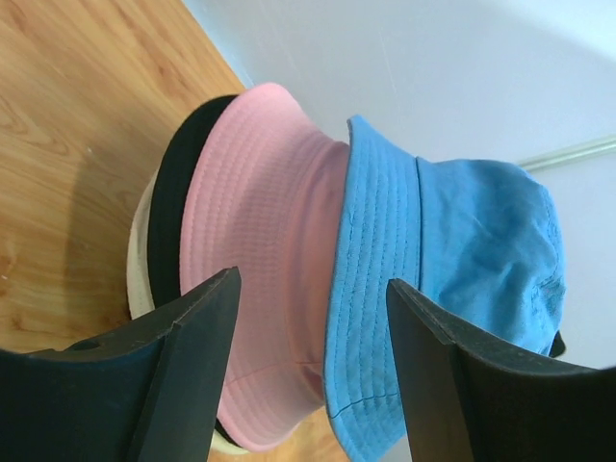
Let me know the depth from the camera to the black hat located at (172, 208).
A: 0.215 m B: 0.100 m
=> A
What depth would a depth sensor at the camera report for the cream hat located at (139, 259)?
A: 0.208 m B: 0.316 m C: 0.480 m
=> A
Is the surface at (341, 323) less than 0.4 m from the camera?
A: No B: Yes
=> B
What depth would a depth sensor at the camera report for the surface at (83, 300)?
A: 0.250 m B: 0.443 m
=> A
